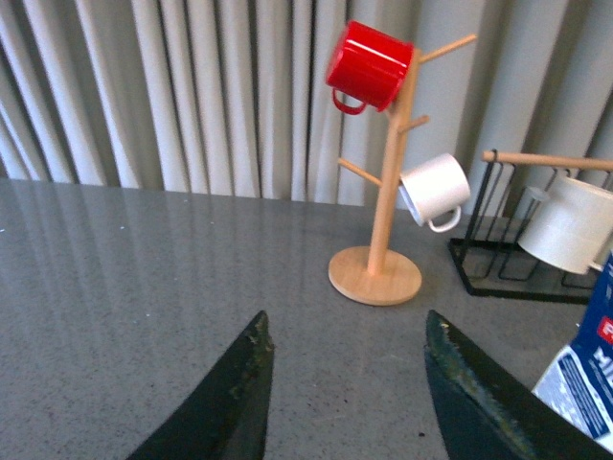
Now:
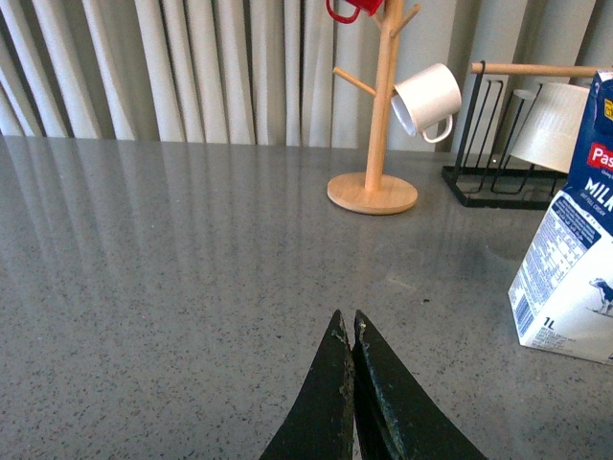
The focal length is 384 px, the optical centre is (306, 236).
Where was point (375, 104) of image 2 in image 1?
[381, 195]
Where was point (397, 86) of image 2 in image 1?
[404, 177]
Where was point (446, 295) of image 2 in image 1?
hidden
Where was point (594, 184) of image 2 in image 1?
[604, 357]
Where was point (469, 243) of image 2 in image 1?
hidden
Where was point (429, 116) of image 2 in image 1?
[435, 208]
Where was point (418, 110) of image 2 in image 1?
[423, 203]
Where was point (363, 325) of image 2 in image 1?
on the gripper
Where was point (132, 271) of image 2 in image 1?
[122, 381]
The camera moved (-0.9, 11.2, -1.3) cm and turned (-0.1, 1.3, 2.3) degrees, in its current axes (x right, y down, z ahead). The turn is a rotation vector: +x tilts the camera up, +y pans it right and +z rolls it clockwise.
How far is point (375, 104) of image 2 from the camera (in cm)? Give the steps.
In image 1: (381, 195)
Lens distortion: small
With the camera's turn undone = (381, 195) rotated by (0.1, -1.3, -2.3) degrees = (370, 192)
Parallax in y = 192 − 104 = 88 px
Pixels from centre = 192 − 236 = -44 px
Depth = (focal length × move down − pixels from centre × move ahead) ÷ parallax = (384 × 11.2 − (-44) × (-1.3)) ÷ 88 = (4300.8 − 57.2) ÷ 88 = 4243.6 ÷ 88 = 48.2 cm
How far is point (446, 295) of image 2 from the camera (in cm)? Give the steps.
In image 1: hidden, so can't triangulate
Depth by eye ≈ 35.9 cm
